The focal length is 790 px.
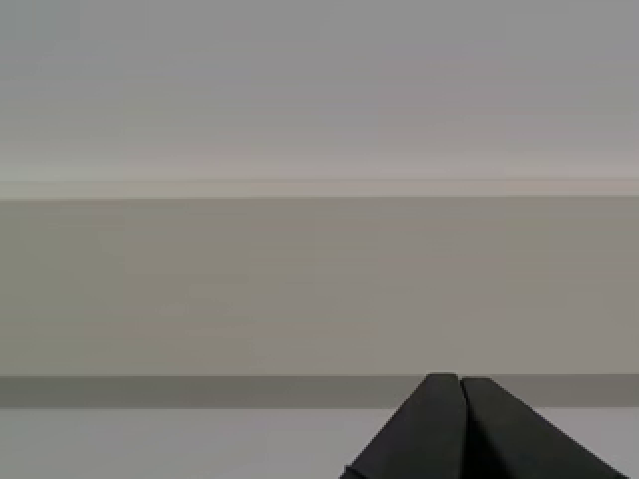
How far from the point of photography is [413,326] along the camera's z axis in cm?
34.5

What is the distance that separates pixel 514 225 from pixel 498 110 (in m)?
0.049

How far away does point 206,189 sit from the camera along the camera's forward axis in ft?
1.106

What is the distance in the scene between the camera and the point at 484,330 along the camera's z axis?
0.343 metres

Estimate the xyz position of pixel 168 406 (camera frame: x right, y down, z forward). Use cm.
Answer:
(-7.0, 7.8, 36.7)

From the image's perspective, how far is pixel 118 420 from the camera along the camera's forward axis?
371 millimetres

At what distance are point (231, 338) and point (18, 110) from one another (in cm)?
13.2

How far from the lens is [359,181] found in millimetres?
332

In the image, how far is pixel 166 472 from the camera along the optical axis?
14.73 inches

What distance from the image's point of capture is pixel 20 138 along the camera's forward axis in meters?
0.341

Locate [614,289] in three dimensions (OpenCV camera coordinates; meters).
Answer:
(0.128, 0.022, 0.331)

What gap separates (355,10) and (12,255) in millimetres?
181

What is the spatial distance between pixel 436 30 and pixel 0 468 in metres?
0.284

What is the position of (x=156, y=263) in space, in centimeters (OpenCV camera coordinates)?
(-7.0, 1.1, 34.7)

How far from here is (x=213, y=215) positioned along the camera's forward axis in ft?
1.110

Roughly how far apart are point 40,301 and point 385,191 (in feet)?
0.527

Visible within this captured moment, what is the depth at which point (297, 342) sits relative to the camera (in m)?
0.352

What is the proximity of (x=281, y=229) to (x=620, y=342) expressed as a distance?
0.518 feet
